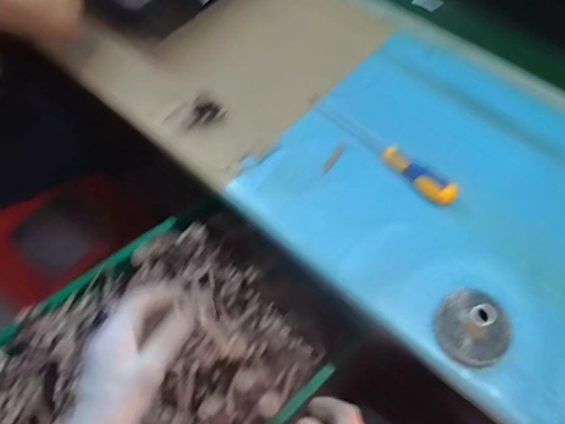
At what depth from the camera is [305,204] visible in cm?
59.3

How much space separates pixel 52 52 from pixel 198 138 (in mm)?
261

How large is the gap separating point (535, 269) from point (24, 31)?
77.0 centimetres

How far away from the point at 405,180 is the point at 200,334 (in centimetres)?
33.5

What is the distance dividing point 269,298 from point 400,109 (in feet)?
1.14

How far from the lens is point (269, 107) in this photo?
66.4cm

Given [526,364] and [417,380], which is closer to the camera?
[526,364]

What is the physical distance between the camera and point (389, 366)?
71.7cm

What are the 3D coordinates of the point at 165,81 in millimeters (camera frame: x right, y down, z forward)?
(-176, -204, 707)

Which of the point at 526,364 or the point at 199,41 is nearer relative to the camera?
the point at 526,364

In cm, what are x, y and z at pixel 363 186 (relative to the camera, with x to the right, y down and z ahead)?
(11.0, -3.6, 59.4)

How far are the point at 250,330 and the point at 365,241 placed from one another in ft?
0.73

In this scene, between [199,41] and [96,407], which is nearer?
[96,407]

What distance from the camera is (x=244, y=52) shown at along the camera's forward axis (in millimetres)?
679

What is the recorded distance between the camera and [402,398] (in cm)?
69.5

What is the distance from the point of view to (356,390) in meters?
0.72

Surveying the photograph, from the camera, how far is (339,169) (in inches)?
23.91

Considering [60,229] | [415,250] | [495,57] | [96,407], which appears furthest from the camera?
[60,229]

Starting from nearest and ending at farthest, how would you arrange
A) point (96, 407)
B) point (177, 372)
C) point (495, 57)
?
point (96, 407) → point (177, 372) → point (495, 57)

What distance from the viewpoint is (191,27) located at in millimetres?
761

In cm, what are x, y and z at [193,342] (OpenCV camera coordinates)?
(-10.9, 16.4, 63.2)

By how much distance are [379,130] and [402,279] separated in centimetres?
22.1

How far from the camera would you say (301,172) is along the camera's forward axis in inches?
24.03
